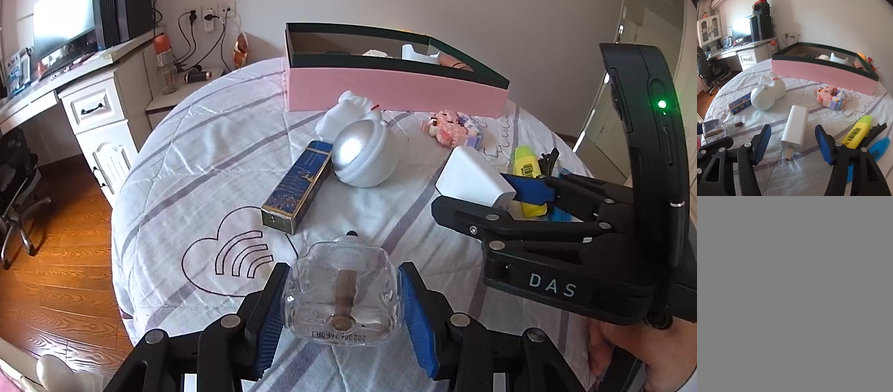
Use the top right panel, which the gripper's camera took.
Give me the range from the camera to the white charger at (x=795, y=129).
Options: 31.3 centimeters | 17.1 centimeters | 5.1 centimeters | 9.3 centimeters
9.3 centimeters
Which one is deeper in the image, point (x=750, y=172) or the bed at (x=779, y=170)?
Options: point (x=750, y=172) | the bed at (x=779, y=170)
the bed at (x=779, y=170)
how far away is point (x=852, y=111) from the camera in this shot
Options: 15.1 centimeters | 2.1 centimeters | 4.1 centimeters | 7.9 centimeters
15.1 centimeters
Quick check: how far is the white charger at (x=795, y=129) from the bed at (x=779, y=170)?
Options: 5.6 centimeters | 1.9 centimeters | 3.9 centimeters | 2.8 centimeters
5.6 centimeters
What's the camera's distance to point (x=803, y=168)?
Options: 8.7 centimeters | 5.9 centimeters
8.7 centimeters
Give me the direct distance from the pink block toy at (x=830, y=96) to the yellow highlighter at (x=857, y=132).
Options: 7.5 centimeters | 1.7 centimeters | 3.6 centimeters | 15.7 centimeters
7.5 centimeters
